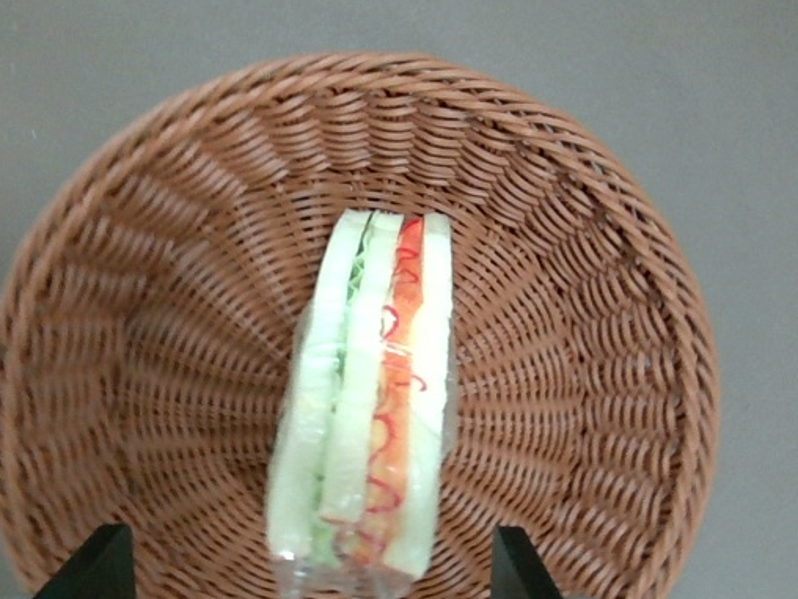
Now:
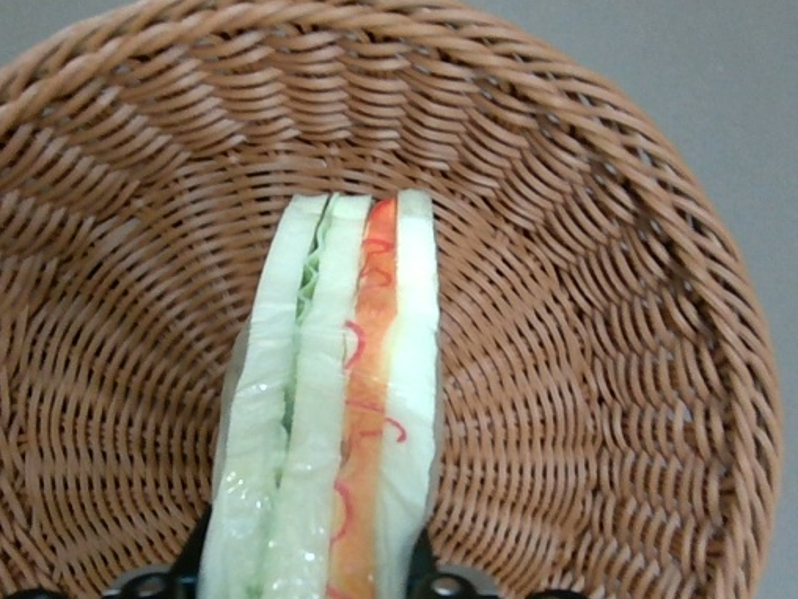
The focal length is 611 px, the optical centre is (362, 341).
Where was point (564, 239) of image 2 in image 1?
[542, 233]
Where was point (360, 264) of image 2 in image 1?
[395, 265]
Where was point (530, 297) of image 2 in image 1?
[519, 281]
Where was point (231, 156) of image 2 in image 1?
[278, 186]
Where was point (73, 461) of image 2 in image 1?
[165, 437]
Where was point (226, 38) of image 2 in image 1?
[281, 101]
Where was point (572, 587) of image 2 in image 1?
[571, 510]
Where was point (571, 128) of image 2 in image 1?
[540, 150]
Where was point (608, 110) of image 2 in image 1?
[567, 135]
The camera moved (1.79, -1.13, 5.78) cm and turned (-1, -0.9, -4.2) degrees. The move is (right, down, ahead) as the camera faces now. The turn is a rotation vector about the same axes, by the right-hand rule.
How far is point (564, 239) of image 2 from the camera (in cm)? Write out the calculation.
Same point in image 1: (542, 233)
Lens distortion: small
Without the rotation = (542, 233) rotated by (1, 0.9, 4.2) degrees = (561, 235)
Parallax in y = 235 − 239 = -4 px, too small to triangulate
Depth by eye ≈ 20.9 cm
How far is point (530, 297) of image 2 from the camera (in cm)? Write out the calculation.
Same point in image 1: (519, 281)
Lens distortion: small
Without the rotation = (519, 281) rotated by (1, 0.9, 4.2) degrees = (534, 282)
Parallax in y = 282 − 297 = -15 px
Pixels from centre = 282 − 341 = -59 px
Depth = (focal length × move down − pixels from centre × move ahead) / parallax = (611 × (-1.13) − (-59) × 5.78) / (-15) = (-690.43 − (-341.02)) / (-15) = -349.41 / (-15) = 23.3 cm
